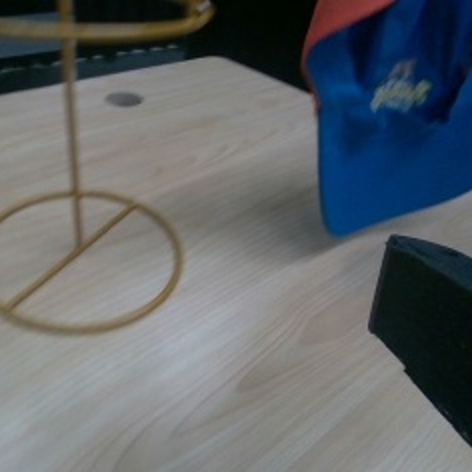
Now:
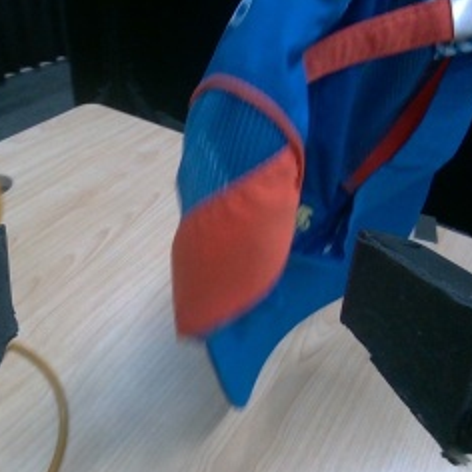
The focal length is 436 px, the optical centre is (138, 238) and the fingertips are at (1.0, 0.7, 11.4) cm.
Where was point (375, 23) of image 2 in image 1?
out of view
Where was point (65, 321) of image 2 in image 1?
[185, 199]
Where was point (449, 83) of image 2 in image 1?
out of view
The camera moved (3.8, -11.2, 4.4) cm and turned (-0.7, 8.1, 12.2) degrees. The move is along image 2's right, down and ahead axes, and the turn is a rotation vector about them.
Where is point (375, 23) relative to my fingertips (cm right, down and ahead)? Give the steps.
In image 1: out of view, so can't triangulate
Estimated depth ≈ 15.7 cm
Right of the camera ≈ 8.6 cm
Down from the camera ≈ -7.9 cm
Offset = (right, down, depth) - fingertips = (8.6, -7.9, 15.7) - (1.0, 0.7, 11.4) = (7.6, -8.6, 4.3) cm
Between the fingers? no
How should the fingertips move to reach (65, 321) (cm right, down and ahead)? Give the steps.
In image 1: (185, 199)
Lens distortion: small
With the camera's turn undone = (185, 199) rotated by (0.7, -8.1, -12.2) degrees = (114, 191)
Disparity in y = 191 - 321 = -130 px
Pixels from centre = 191 - 238 = -47 px
Depth = (focal length × move down - pixels from centre × move ahead) / disparity = (436 × (-11.2) - (-47) × 4.4) / (-130) = (-4883.2 - (-206.8)) / (-130) = -4676.4 / (-130) = 36.0 cm
Right of the camera = (x - centre x) × depth / focal length = (65 - 138) × 36.0 / 436 = -6.0 cm
Down from the camera = (y - centre y) × depth / focal length = (321 - 238) × 36.0 / 436 = 6.9 cm
Offset = (right, down, depth) - fingertips = (-6.0, 6.9, 36.0) - (1.0, 0.7, 11.4) = (-7.0, 6.2, 24.6) cm
Between the fingers? no
